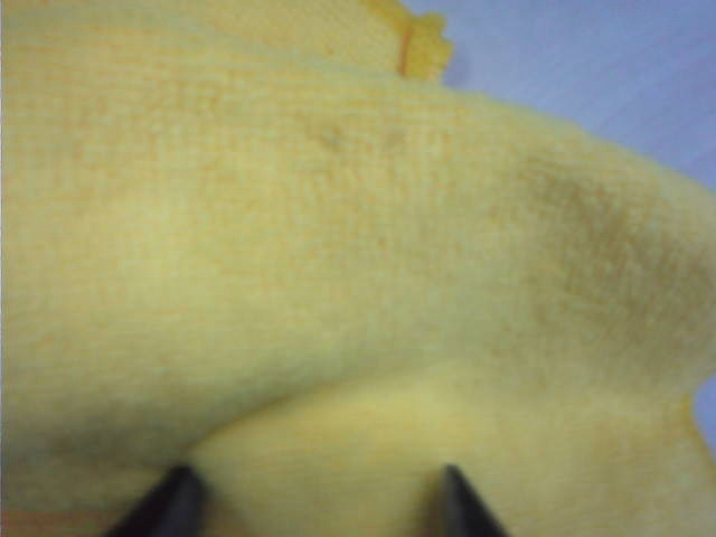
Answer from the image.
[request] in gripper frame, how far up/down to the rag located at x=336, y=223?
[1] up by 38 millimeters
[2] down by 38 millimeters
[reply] 1
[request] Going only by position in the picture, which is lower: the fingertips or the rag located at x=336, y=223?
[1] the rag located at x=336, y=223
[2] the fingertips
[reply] 2
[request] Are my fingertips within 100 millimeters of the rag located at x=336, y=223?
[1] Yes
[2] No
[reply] 1
